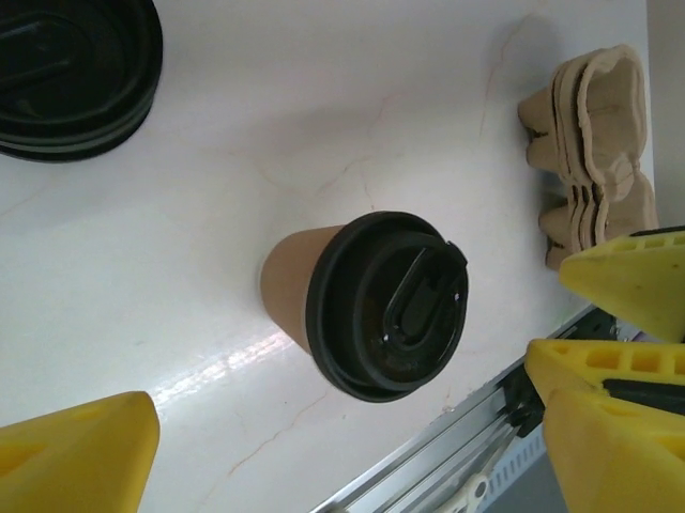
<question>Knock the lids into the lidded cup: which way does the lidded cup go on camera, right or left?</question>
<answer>Right.</answer>
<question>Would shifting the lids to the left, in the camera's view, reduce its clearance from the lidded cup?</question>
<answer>No.</answer>
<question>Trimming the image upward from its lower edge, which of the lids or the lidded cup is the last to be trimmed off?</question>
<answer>The lids.</answer>
